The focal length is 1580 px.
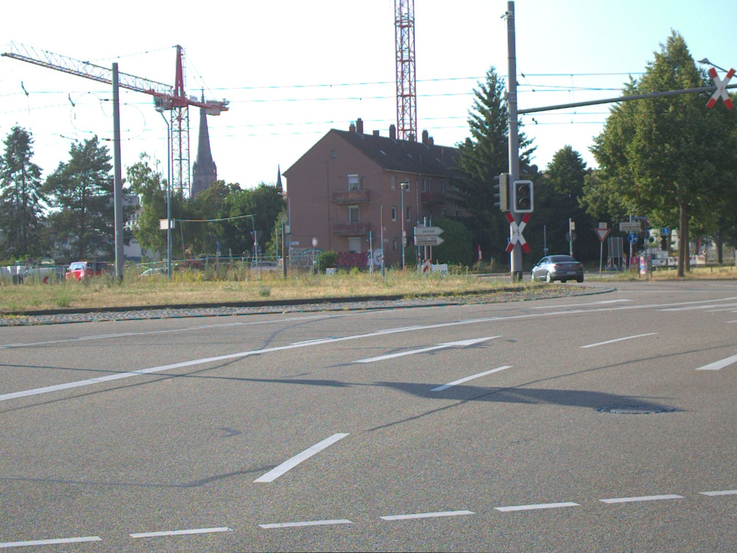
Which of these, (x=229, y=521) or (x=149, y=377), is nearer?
(x=229, y=521)

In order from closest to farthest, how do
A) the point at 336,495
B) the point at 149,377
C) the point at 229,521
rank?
the point at 229,521 < the point at 336,495 < the point at 149,377

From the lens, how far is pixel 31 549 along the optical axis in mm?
7945

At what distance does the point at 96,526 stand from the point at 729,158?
234ft

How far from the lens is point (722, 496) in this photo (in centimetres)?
969

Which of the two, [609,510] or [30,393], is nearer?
[609,510]

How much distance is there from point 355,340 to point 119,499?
48.2 ft

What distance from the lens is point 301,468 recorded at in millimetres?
10919

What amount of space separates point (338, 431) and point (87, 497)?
146 inches

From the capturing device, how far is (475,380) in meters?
17.5

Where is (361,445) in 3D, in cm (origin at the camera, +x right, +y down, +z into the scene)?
(-5, 129, 1213)

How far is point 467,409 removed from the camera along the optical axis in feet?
48.3

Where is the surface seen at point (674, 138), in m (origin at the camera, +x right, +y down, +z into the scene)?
(14.83, -6.65, 76.68)

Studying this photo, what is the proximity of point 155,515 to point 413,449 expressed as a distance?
3.28 metres

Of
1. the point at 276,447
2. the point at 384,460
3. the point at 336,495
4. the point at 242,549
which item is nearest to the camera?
the point at 242,549

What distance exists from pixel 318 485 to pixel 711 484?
2.52 meters

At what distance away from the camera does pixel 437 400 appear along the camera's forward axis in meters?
15.5

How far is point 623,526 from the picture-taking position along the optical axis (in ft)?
28.5

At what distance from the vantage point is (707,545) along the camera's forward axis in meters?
8.12

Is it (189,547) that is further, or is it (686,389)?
(686,389)

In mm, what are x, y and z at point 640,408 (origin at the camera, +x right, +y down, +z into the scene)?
(2536, 1221, 14767)

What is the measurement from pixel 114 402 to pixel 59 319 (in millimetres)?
14716

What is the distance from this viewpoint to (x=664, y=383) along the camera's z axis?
55.7 ft
